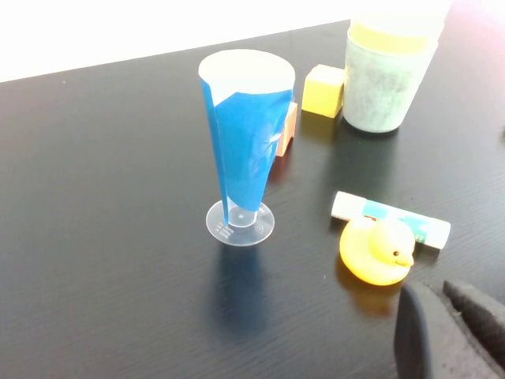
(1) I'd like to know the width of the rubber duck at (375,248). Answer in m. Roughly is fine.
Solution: 0.05 m
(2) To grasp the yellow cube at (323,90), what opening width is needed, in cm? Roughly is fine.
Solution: 4 cm
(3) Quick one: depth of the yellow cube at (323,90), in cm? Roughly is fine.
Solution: 48 cm
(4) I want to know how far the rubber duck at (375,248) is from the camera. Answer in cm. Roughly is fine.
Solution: 32 cm
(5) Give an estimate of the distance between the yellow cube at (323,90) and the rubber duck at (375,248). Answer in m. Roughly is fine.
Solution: 0.21 m
